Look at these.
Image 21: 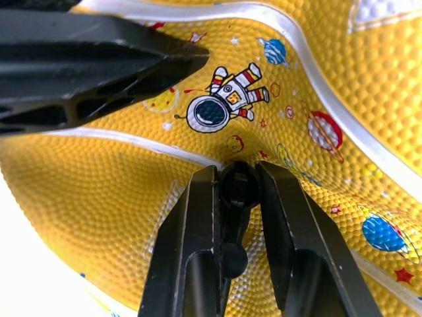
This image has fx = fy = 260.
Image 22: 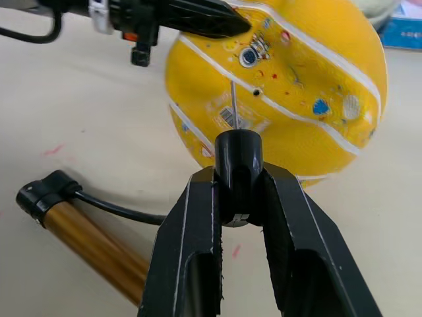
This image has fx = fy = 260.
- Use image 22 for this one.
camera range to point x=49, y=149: 28.4 centimeters
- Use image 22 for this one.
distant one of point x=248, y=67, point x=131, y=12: point x=248, y=67
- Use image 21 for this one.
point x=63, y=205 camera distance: 8.9 centimeters
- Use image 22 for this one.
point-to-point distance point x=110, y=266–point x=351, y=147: 19.6 centimeters
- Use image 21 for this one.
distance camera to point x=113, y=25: 6.8 centimeters
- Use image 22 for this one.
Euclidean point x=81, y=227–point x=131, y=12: 17.4 centimeters
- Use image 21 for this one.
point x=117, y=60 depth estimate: 7.0 centimeters
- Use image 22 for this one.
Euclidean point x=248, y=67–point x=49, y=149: 22.9 centimeters
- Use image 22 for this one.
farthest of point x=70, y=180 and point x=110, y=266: point x=70, y=180
